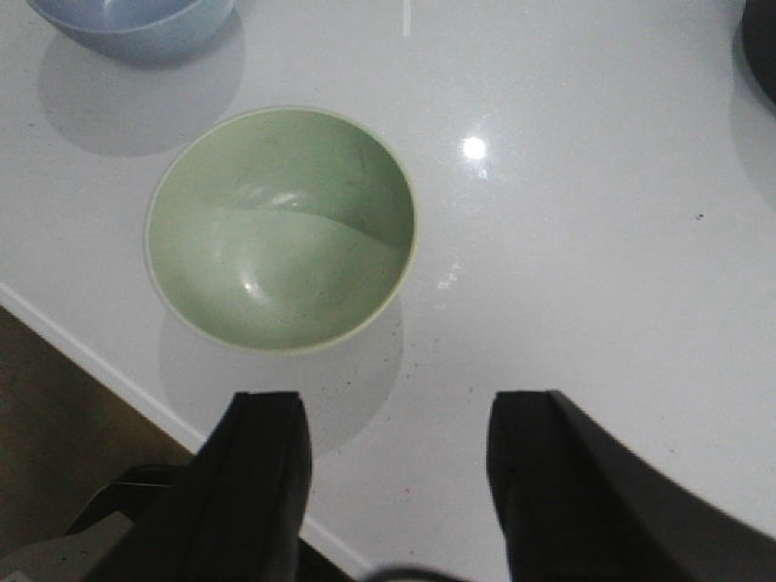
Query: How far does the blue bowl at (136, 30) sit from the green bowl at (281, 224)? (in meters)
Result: 0.13 meters
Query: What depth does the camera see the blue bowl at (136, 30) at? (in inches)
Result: 13 inches
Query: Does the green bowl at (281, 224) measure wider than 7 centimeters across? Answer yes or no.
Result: yes
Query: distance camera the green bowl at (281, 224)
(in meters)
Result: 0.34 meters
